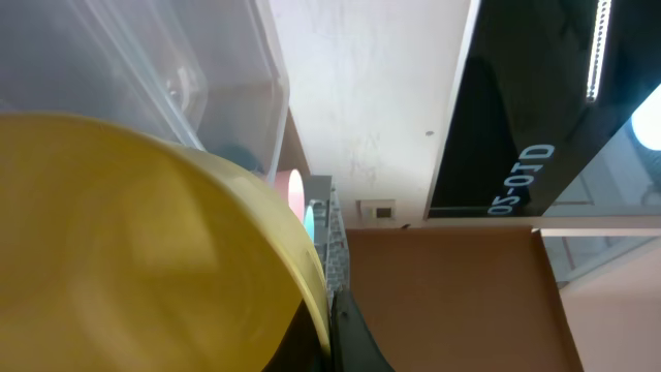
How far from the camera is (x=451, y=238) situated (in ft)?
4.160

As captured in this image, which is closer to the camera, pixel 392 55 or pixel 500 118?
pixel 392 55

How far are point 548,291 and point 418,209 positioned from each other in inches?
20.20

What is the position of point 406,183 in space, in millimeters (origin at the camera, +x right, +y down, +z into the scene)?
(231, -12, 1037)

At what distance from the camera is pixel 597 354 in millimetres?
1457

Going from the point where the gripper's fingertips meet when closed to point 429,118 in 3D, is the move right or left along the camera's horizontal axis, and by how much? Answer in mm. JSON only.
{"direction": "right", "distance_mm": 233}

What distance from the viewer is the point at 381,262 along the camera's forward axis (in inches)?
49.35

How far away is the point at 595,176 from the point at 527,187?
0.201 metres

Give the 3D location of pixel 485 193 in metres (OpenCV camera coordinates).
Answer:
(0.517, 0.022, 1.121)

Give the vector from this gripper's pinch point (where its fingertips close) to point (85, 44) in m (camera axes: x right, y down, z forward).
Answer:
(-0.162, -0.128, 0.125)

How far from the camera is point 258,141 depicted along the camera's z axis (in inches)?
12.60

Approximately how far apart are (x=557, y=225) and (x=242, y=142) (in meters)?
1.334

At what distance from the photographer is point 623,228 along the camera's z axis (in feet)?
4.126

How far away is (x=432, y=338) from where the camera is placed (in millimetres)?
1102

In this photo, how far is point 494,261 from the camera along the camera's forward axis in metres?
1.201

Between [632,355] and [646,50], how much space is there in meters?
1.422

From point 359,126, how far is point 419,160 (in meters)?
0.218

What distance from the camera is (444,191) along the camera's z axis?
1.110 metres

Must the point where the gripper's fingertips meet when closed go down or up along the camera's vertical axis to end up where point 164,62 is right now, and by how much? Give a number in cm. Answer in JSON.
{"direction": "up", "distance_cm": 14.8}

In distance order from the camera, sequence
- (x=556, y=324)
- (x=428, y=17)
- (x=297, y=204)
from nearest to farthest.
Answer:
(x=297, y=204) → (x=428, y=17) → (x=556, y=324)

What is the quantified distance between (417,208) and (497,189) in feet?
0.866

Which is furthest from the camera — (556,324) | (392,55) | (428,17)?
(556,324)

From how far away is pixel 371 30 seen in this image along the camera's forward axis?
613 millimetres

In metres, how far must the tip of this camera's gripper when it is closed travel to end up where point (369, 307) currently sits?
1.157

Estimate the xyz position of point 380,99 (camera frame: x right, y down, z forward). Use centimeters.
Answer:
(11.0, -19.7, 75.4)

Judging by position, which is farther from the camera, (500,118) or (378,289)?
(378,289)

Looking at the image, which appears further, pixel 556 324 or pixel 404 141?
pixel 556 324
